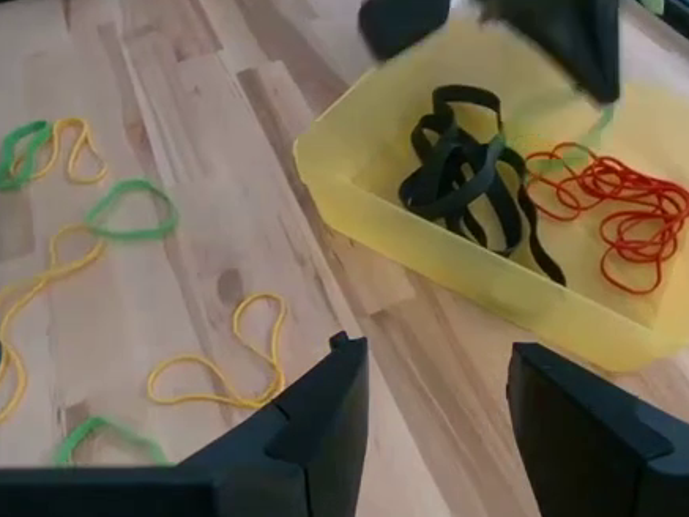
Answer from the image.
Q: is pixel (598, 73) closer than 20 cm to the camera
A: no
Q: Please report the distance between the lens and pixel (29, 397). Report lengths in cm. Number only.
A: 32
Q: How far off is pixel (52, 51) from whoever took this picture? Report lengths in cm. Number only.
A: 52
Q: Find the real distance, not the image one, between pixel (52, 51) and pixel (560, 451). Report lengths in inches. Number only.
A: 23
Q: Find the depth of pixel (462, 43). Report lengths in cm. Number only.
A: 42
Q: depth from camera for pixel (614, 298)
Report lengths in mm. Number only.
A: 322
